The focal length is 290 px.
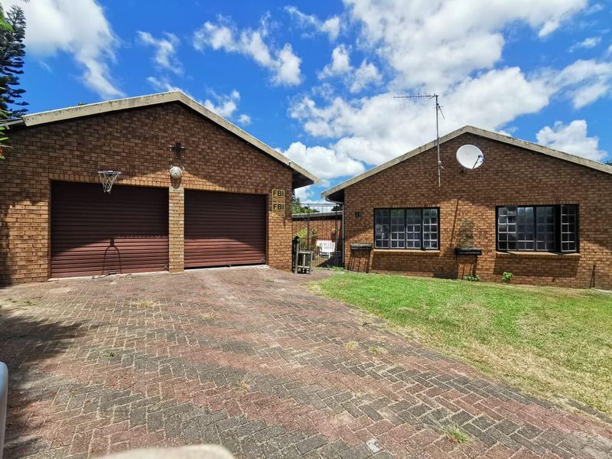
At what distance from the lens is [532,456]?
2248 mm

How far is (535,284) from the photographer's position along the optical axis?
10.5 metres

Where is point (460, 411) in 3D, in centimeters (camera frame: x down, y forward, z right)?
(171, 274, 145)

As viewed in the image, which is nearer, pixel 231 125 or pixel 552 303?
pixel 552 303

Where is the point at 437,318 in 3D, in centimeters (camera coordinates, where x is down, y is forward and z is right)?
(172, 563, 254)

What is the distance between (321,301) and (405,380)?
3437mm

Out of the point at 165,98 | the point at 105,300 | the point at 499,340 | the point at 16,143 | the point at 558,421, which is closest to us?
the point at 558,421

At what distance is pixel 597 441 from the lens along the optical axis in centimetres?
244

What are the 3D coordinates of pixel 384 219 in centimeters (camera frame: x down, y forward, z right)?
(-40, 1208, 324)

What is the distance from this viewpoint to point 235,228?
10.2m

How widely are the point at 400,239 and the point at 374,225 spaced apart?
1.18 m

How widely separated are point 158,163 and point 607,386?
10263 mm

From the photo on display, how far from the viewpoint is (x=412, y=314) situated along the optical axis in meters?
5.74

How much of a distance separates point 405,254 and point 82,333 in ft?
33.9

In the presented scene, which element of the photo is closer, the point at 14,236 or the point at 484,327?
the point at 484,327

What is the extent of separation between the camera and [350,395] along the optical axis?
116 inches

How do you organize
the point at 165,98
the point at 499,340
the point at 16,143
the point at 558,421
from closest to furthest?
the point at 558,421 → the point at 499,340 → the point at 16,143 → the point at 165,98

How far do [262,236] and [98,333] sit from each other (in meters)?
6.66

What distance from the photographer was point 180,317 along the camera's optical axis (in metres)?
4.98

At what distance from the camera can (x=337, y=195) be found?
1321 cm

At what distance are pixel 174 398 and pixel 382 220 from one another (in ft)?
34.5

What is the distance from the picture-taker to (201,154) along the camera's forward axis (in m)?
9.37
